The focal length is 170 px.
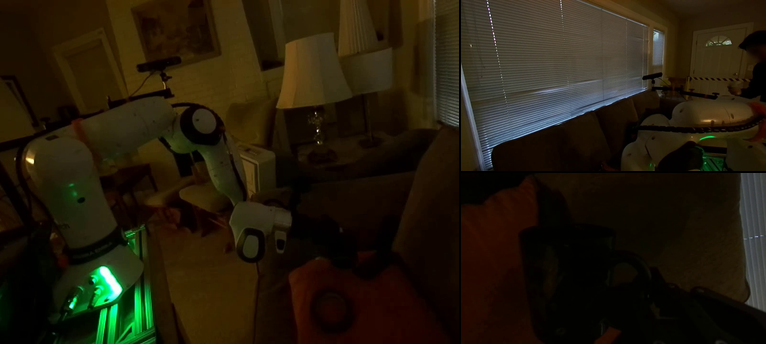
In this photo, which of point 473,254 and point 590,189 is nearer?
point 473,254

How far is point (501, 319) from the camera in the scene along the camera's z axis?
0.19 meters

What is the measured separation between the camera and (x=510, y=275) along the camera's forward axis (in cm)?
20.8

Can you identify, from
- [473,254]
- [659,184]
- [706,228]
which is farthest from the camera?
[706,228]

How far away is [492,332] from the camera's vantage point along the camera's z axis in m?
0.18

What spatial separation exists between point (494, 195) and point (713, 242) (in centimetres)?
43.5

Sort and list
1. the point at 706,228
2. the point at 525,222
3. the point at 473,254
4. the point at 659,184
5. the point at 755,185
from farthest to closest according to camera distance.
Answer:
1. the point at 755,185
2. the point at 706,228
3. the point at 659,184
4. the point at 525,222
5. the point at 473,254

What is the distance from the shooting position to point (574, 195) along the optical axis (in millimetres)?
355

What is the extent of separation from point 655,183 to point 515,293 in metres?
0.31

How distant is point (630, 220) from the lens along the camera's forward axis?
14.47 inches

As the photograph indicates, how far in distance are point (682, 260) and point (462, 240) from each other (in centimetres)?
39.1

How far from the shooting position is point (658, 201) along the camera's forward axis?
0.36m

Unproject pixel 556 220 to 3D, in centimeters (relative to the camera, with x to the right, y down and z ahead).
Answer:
(-10.7, -7.0, 32.0)

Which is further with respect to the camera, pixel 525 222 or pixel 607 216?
pixel 607 216

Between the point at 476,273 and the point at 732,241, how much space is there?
49.6 cm

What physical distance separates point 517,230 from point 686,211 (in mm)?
319

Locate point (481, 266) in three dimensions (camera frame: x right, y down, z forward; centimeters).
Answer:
(-14.3, 0.8, 18.8)

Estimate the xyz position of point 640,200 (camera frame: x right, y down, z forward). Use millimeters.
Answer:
(53, -119, 356)

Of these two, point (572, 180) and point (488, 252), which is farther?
point (572, 180)

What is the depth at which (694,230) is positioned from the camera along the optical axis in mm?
388

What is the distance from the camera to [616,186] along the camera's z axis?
1.138 feet

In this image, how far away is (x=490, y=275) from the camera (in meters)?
0.19
